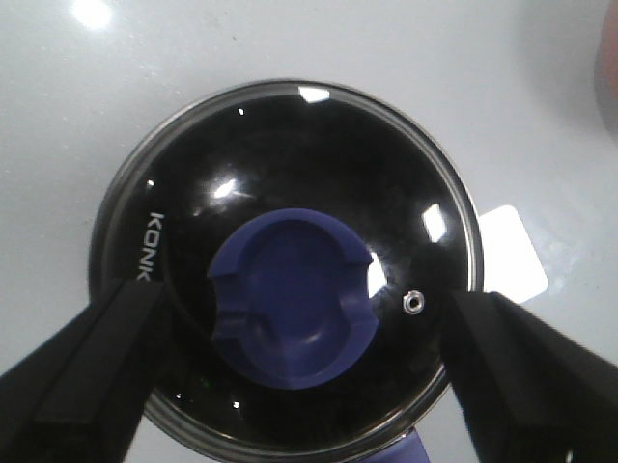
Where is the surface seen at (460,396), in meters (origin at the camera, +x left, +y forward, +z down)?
(-0.030, 0.097, 0.038)

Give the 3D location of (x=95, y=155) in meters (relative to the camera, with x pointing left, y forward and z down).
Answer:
(0.131, 0.291, -0.033)

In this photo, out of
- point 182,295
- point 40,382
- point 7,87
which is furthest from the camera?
point 7,87

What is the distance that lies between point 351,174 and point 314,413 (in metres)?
0.11

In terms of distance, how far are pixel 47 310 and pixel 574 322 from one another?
0.33m

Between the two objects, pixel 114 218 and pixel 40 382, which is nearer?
pixel 40 382

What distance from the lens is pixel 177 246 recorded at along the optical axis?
0.19 m

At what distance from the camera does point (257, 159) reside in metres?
0.20

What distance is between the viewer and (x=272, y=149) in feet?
0.67

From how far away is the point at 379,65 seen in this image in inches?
11.82

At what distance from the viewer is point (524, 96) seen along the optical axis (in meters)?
0.31

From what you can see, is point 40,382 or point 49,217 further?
point 49,217

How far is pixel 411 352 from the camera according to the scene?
20.6cm

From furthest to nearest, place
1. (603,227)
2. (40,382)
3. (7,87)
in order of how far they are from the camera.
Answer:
(603,227) > (7,87) > (40,382)

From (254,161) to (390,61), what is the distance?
5.68 inches

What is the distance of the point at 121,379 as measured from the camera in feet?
0.26

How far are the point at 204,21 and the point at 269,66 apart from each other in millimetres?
48

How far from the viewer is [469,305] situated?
0.10 meters

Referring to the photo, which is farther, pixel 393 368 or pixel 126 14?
pixel 126 14

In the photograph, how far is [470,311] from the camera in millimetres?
100

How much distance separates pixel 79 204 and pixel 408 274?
0.21m

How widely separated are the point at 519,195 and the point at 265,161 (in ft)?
0.62

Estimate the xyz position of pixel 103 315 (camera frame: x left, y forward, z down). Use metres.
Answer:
(0.041, 0.094, 0.021)
